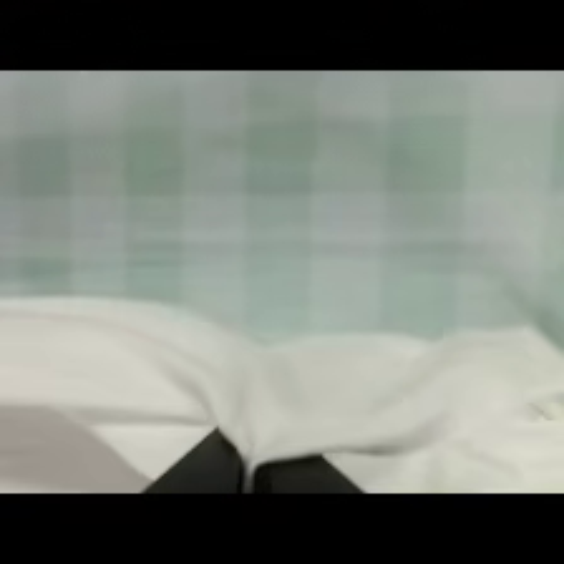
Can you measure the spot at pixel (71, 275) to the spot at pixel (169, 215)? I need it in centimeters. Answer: 8.2 centimeters
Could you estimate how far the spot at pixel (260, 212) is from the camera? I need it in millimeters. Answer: 339 millimeters
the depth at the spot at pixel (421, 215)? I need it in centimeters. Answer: 31.3 centimeters
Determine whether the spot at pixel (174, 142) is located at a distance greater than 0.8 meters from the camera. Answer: no
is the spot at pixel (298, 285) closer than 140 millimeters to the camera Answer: no
